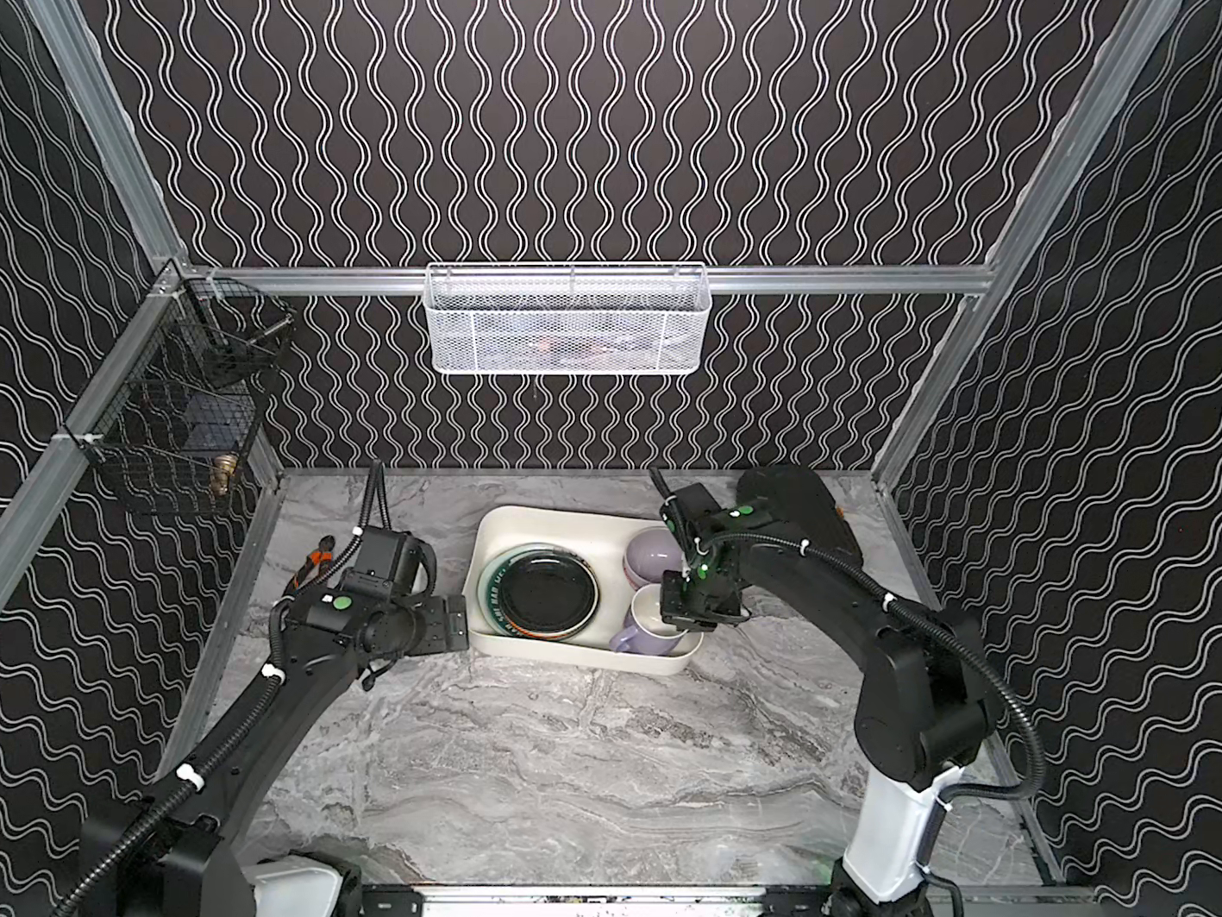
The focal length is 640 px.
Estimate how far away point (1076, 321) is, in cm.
81.1
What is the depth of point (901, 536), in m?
1.205
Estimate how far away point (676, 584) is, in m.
0.838
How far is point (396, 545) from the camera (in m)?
0.639
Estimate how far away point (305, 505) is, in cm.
117.8
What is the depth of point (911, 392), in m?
1.121
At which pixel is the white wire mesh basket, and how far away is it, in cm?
(646, 324), 96.3 cm
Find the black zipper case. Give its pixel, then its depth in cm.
(809, 498), 111.0 cm
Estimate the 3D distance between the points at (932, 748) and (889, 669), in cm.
8.1
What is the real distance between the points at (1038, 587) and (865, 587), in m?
0.486
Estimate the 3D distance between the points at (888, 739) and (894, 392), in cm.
80.8
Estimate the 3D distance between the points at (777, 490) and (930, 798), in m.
0.647
